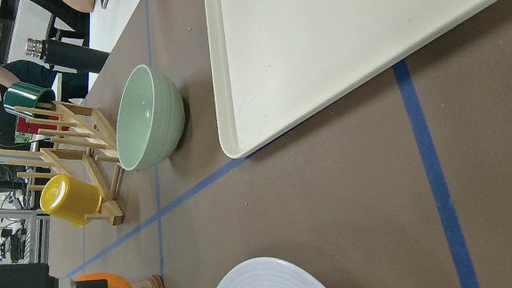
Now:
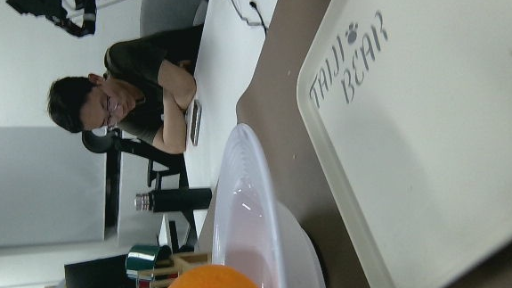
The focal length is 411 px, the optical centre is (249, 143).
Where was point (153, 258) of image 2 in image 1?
[35, 98]
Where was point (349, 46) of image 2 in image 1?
out of view
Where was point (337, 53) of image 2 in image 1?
out of view
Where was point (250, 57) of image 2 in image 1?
out of view
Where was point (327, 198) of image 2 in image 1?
[206, 69]
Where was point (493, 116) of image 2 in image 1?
[336, 16]
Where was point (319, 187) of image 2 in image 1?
[203, 58]
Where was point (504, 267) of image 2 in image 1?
[309, 129]
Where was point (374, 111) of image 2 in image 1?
out of view
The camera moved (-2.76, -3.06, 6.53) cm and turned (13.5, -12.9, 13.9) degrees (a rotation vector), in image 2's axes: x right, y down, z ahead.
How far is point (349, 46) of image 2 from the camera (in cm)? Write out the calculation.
Match in image 1: out of view, so can't triangulate
Depth ~ 40.3 cm
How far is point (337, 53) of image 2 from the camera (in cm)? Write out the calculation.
Match in image 1: out of view, so can't triangulate
Depth ~ 42.4 cm
